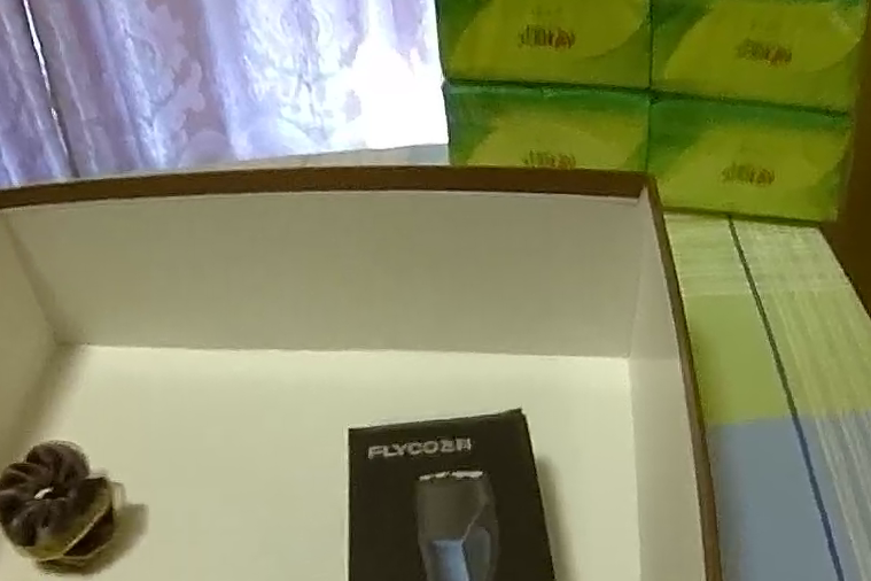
Would you need to add to the dark purple scrunchie's x-coordinate to reach the centre's x? Answer in JSON.
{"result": "yes"}

If the dark purple scrunchie were pushed to the right in the image, would it end up nearer the photo's centre? Answer in JSON.
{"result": "yes"}

